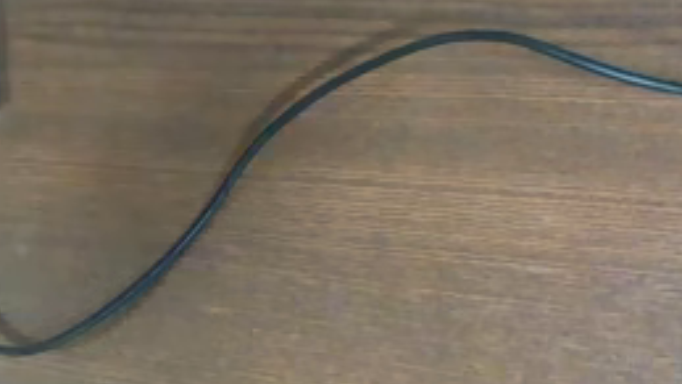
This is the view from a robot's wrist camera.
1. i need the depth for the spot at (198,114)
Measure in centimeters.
Depth: 41.6 cm.
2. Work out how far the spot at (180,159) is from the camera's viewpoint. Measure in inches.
16.1 in or so.
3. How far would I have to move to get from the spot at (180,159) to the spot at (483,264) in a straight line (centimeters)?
It's about 14.9 cm.
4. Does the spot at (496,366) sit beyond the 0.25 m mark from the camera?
Yes.
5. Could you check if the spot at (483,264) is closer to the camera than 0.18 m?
No.
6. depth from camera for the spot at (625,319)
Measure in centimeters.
It's roughly 35.1 cm from the lens.
